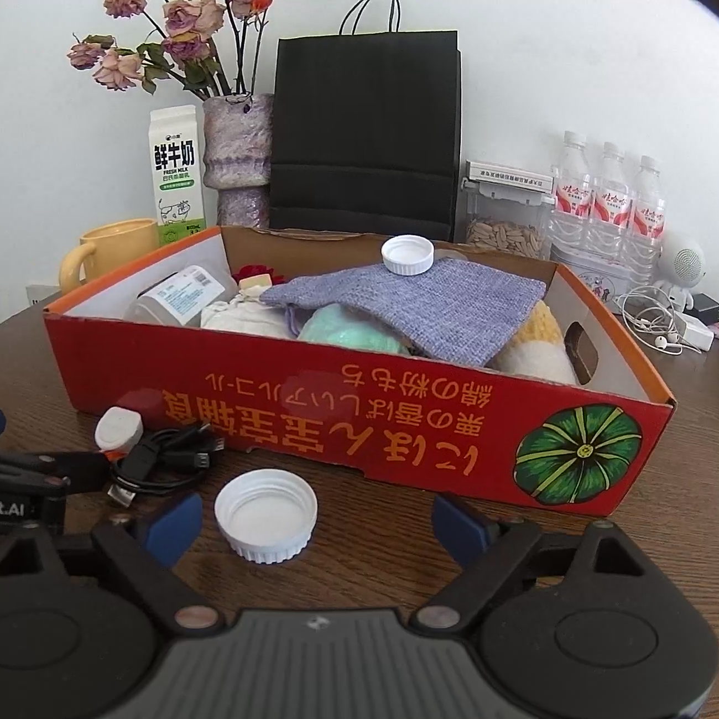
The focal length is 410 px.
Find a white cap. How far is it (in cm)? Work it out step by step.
Pixel: (267, 510)
Edges: (215, 516), (316, 516)
Size in pixels = 316 - 215 = 101 px
Real size ≈ 4.0 cm
Depth = focal length · real size / size in pixels = 410 · 4.0 / 101 = 16.2 cm
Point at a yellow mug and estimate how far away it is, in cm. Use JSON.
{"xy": [104, 248], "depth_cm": 37.1}
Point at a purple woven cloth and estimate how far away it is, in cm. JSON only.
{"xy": [458, 310], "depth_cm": 19.0}
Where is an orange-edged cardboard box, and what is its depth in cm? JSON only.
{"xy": [433, 425], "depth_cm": 16.2}
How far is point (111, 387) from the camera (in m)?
0.208
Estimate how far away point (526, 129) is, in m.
0.437
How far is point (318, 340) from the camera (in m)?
0.169
